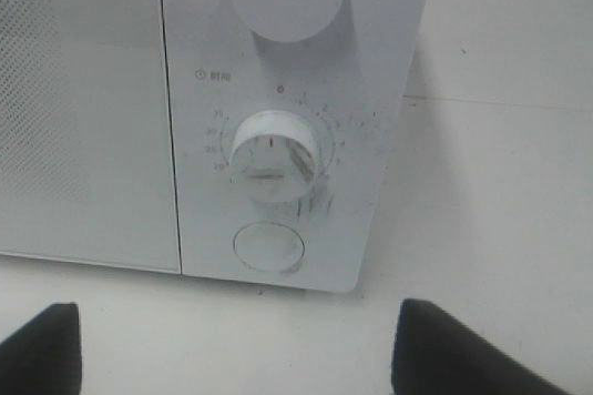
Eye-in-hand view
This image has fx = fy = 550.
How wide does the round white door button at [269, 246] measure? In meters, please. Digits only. 0.03
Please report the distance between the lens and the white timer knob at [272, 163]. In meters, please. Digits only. 0.22
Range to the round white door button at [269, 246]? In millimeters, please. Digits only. 278
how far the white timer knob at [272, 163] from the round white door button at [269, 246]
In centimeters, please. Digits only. 7
